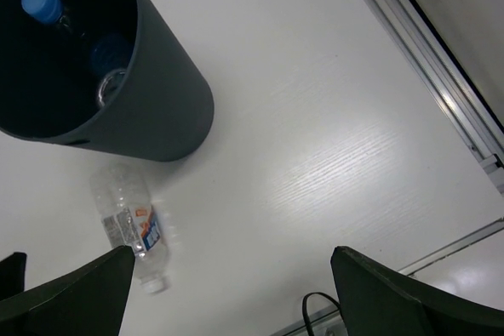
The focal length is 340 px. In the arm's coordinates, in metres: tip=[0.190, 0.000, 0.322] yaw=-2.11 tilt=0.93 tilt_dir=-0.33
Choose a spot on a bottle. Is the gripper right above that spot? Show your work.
Bottle: at (121, 194)
Where the gripper would land: (297, 230)
Gap right in the picture: about -0.280 m
Gap up in the picture: about 0.057 m
Picture right, in the arm's axes = (cos(yaw), sin(yaw)) = (cos(-2.11), sin(-2.11)) = (-0.513, -0.858)
Picture up, in the arm's axes = (-sin(yaw), cos(yaw)) = (0.858, -0.513)
Move = gap right * picture right + gap up * picture up = -0.280 * (-0.513, -0.858) + 0.057 * (0.858, -0.513) = (0.193, 0.211) m
Goal = tip + move = (0.190, 0.000) + (0.193, 0.211) = (0.383, 0.211) m
Distance to move = sqrt(0.193^2 + 0.211^2) = 0.286 m
Lined up (within 0.02 m)? 0.286 >= 0.02, so no
